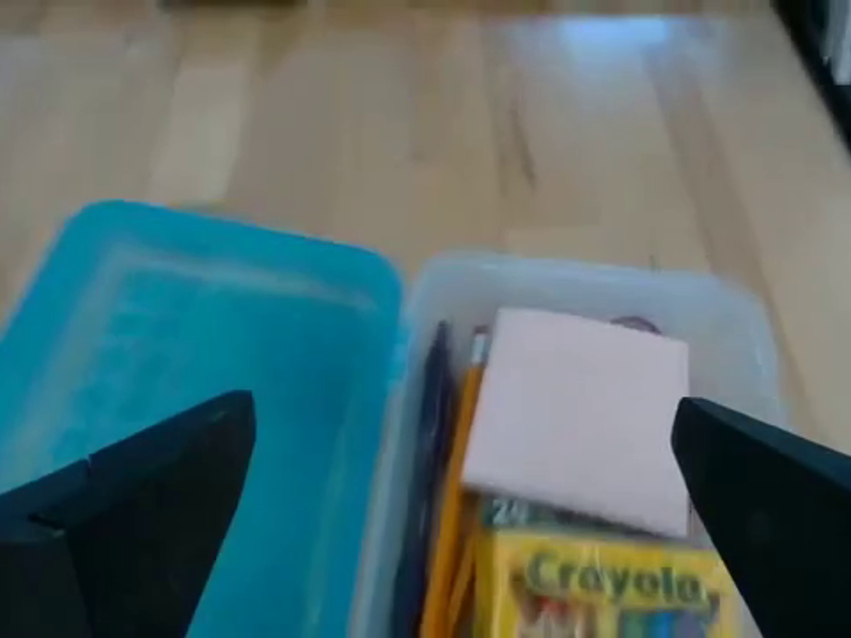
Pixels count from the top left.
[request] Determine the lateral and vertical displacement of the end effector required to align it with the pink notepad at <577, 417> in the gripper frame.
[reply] 46 millimeters right, 43 millimeters down
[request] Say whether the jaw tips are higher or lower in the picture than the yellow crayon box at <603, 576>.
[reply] higher
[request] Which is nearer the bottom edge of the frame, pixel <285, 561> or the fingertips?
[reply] pixel <285, 561>
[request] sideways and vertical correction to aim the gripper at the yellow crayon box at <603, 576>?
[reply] 41 millimeters right, 60 millimeters down
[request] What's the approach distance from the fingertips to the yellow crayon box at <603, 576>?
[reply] roughly 24 millimeters
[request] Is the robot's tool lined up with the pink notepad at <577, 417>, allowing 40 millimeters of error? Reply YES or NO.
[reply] NO
